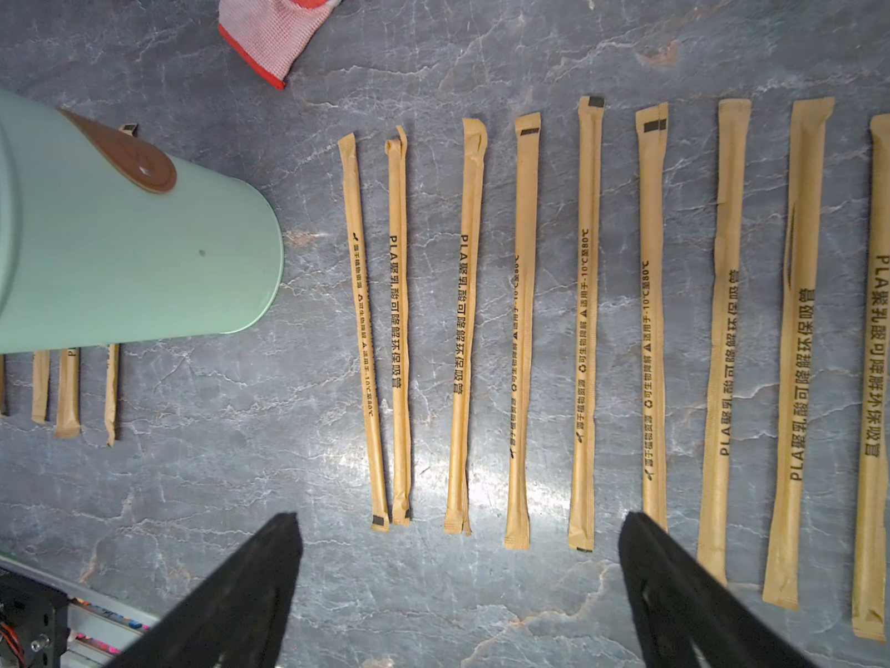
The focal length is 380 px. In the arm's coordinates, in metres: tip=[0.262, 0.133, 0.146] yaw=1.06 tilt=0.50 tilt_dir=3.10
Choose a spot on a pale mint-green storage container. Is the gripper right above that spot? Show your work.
Pale mint-green storage container: at (62, 258)
Where the gripper would land: (510, 413)
Gap right in the picture ≈ -0.162 m
Gap up in the picture ≈ 0.072 m
Picture right, in the arm's axes = (cos(yaw), sin(yaw)) = (cos(1.06), sin(1.06)) = (0.489, 0.872)
Picture up, in the arm's axes = (-sin(yaw), cos(yaw)) = (-0.872, 0.489)
Move = gap right × picture right + gap up × picture up = -0.162 × (0.489, 0.872) + 0.072 × (-0.872, 0.489) = (-0.142, -0.106) m
Target = tip + move = (0.262, 0.133) + (-0.142, -0.106) = (0.120, 0.027) m
Length of the move = √((-0.142)² + (-0.106)²) = 0.177 m
Lined up (within 0.02 m)? 0.177 ≥ 0.02, so no
